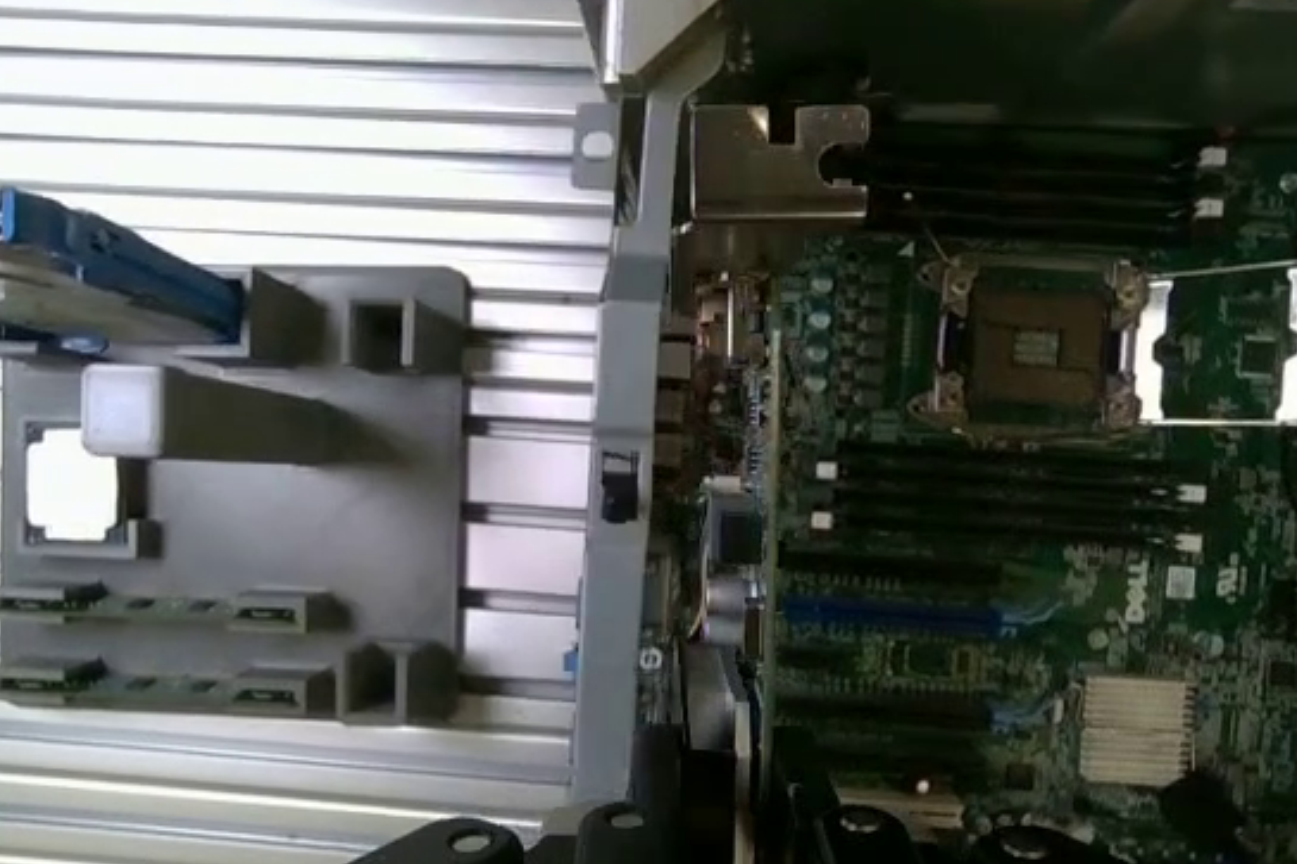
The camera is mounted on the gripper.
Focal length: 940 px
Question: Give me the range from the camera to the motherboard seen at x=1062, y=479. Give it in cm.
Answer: 38.9

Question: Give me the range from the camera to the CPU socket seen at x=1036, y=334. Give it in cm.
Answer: 38.8

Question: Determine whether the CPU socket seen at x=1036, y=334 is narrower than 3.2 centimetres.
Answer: no

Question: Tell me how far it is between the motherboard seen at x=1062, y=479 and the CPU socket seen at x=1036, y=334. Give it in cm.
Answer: 6.1

